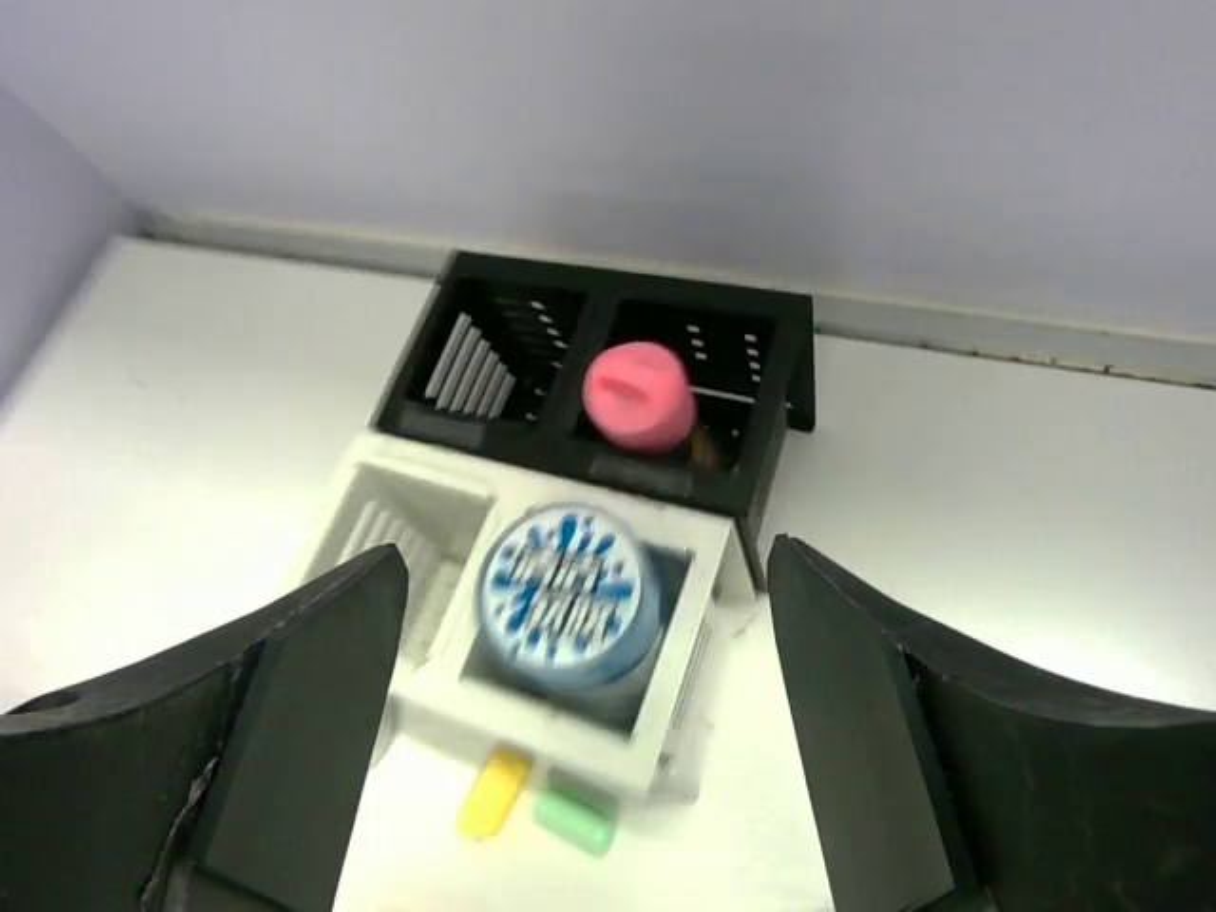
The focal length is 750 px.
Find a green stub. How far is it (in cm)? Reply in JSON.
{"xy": [563, 812], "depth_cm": 37.0}
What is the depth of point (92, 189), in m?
0.686
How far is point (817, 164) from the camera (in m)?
0.399
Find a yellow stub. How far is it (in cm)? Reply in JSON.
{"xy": [496, 789], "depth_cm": 38.7}
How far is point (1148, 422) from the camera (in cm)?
39.8
